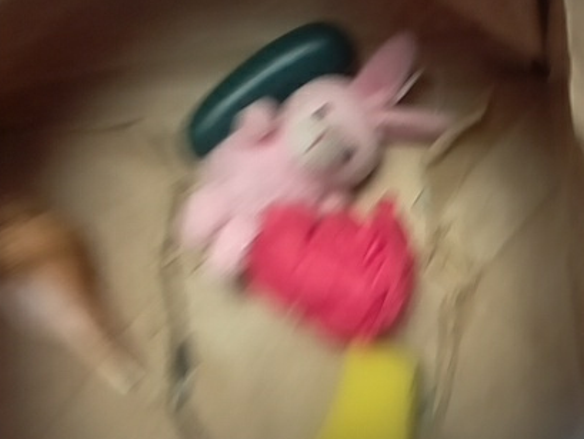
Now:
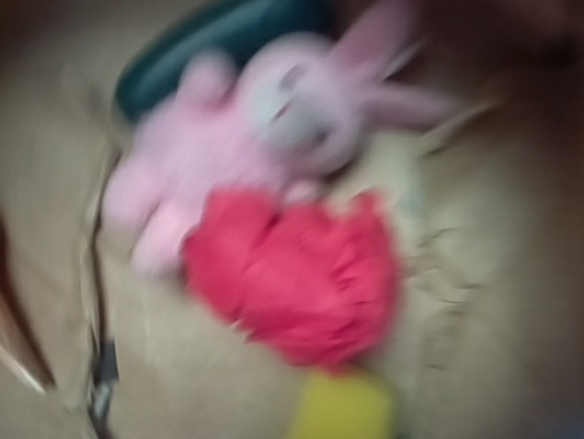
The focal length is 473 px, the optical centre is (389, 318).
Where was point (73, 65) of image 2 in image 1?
[141, 115]
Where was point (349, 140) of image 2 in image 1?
[370, 155]
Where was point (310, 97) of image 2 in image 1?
[338, 126]
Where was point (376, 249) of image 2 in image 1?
[395, 244]
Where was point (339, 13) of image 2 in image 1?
[356, 55]
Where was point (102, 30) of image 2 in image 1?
[161, 85]
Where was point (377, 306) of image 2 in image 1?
[399, 291]
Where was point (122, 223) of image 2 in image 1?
[192, 243]
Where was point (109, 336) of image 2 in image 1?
[183, 338]
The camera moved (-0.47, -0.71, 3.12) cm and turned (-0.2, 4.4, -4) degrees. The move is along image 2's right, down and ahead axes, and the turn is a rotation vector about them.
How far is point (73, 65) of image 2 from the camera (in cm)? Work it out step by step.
In image 1: (141, 115)
Lens distortion: too large to triangulate
Estimated depth ~ 14.1 cm
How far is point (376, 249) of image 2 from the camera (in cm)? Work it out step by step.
In image 1: (395, 244)
Lens distortion: small
Without the rotation = (395, 244) rotated by (0.2, -4.4, 4) degrees = (364, 242)
Parallax in x = 364 - 376 = -12 px
Pixels from centre = 364 - 389 = -25 px
Depth = (focal length * move right - pixels from centre * move ahead) / parallax = (473 * (-0.47) - (-25) * 3.12) / (-12) = (-222.31 - (-78)) / (-12) = -144.31 / (-12) = 12.0 cm
